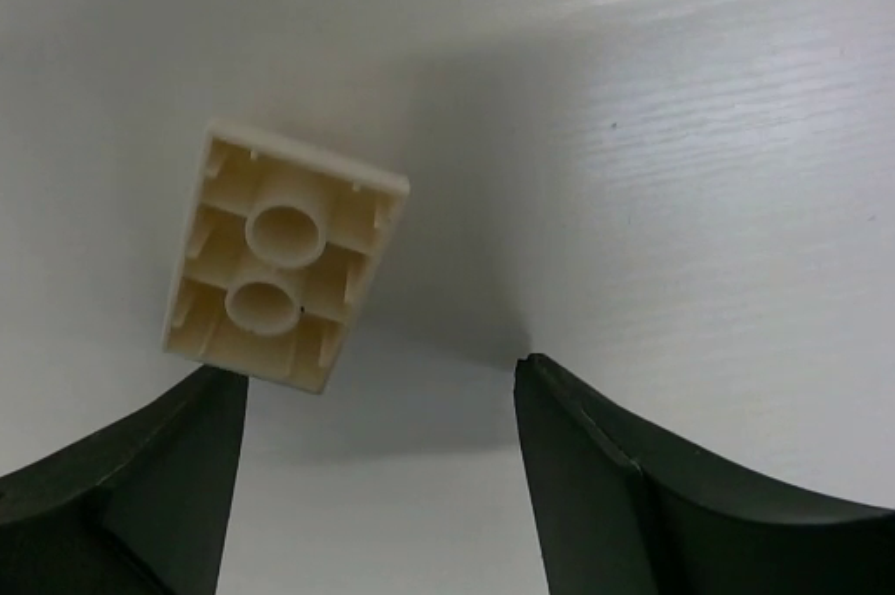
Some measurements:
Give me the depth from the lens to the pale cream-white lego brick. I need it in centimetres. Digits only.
11.0

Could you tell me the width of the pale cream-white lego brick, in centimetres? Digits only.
3.1

